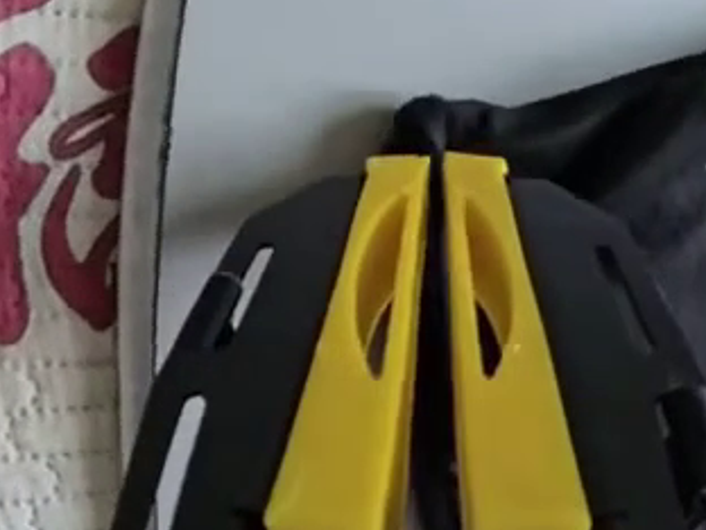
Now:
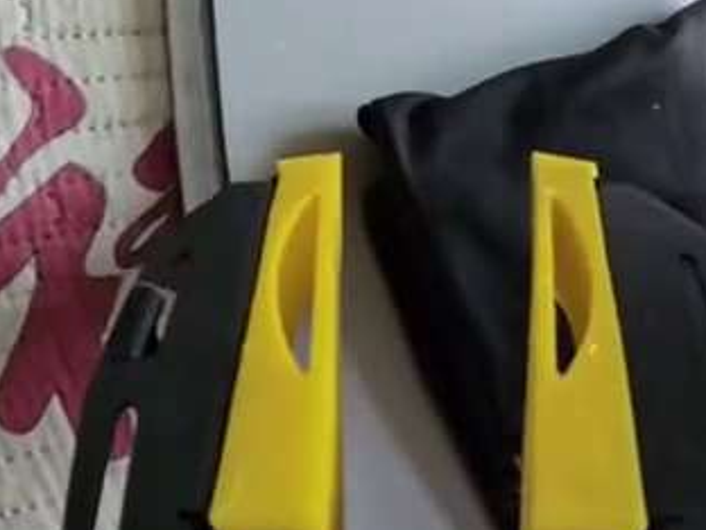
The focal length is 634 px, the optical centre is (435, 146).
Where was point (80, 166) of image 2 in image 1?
[36, 48]
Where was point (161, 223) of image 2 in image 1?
[104, 122]
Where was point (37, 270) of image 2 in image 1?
out of view
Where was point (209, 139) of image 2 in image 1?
[169, 47]
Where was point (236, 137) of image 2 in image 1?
[193, 49]
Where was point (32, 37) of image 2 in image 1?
out of view
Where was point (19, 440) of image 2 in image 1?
out of view
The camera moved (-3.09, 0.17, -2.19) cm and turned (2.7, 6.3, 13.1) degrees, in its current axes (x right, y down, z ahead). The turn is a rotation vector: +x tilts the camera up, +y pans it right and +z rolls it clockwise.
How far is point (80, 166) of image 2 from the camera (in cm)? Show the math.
Same point in image 1: (36, 48)
Lens distortion: too large to triangulate
Estimated depth ≈ 17.2 cm
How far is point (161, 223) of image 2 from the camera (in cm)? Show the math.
Same point in image 1: (104, 122)
Lens distortion: too large to triangulate
Estimated depth ≈ 18.4 cm
